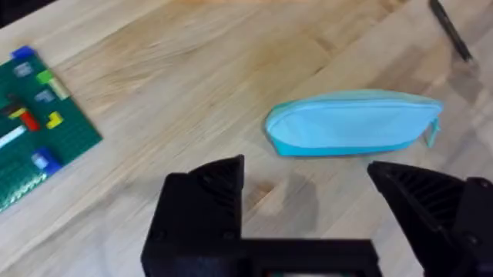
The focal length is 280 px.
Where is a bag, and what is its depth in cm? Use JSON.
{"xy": [348, 122], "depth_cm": 34.1}
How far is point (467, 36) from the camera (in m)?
0.51
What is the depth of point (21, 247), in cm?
32.6
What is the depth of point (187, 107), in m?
0.39
